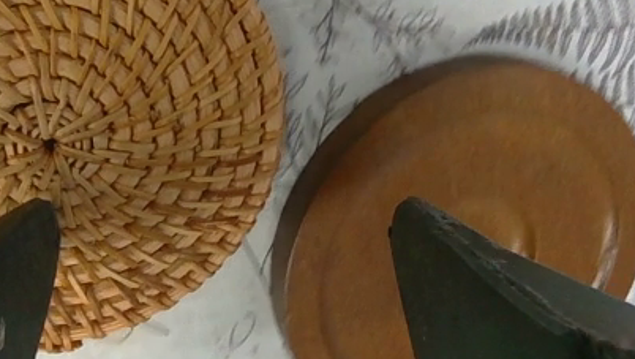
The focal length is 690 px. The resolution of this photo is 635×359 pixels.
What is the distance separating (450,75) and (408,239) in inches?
1.91

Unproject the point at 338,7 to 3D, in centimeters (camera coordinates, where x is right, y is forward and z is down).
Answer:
(0.5, 16.0, -4.0)

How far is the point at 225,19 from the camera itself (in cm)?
14.2

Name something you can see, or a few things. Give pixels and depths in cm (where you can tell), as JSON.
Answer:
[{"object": "brown wooden coaster", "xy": [484, 219]}, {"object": "woven coaster", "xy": [26, 98], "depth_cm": 13.6}]

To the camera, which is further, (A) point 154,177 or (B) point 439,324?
(A) point 154,177

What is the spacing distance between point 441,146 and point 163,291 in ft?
0.251

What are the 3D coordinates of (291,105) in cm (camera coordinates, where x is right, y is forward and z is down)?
(-0.7, 16.5, -1.8)

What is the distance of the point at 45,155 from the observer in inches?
5.60

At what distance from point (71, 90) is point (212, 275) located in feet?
0.182

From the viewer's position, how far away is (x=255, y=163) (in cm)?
15.6

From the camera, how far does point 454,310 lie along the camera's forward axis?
0.379 ft

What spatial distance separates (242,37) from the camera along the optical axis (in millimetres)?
145

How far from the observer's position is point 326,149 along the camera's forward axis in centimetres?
17.0

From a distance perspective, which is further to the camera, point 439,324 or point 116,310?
point 116,310

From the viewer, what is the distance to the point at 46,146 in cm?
14.2

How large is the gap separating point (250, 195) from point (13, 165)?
5.3 cm

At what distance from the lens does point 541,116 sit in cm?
18.3
